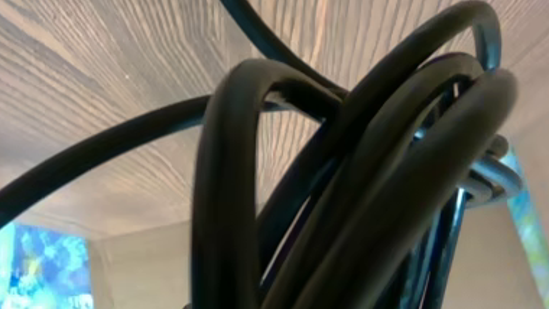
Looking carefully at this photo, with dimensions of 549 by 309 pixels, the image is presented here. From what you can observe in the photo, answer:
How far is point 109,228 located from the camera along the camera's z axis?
835 millimetres

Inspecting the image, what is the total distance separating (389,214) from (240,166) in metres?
0.02

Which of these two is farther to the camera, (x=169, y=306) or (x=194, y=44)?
(x=169, y=306)

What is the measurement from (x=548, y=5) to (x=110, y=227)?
0.71 meters

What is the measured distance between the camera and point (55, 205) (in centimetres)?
60.3

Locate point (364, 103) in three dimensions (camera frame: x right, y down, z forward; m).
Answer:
(0.016, -0.009, 0.089)

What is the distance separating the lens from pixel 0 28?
24.2cm

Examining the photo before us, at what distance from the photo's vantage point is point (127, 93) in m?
0.35

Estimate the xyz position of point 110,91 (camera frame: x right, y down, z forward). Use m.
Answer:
(-0.122, -0.047, 0.340)

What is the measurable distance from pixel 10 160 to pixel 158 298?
22.33 inches

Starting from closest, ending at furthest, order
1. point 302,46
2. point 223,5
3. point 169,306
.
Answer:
point 223,5 → point 302,46 → point 169,306

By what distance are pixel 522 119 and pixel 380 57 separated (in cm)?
42.6

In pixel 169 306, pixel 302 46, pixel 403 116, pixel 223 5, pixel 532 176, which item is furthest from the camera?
pixel 169 306

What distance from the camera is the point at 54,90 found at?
31.7cm

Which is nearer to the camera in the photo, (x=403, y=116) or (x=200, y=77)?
(x=403, y=116)

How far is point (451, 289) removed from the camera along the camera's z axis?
2.874 feet

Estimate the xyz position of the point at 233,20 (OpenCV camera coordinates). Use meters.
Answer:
(-0.026, -0.083, 0.293)

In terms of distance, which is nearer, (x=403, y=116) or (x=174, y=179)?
(x=403, y=116)

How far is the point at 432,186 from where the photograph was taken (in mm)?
72

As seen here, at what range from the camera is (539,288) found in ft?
2.87

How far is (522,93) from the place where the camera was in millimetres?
597

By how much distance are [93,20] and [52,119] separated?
136 mm

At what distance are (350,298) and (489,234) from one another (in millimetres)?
930
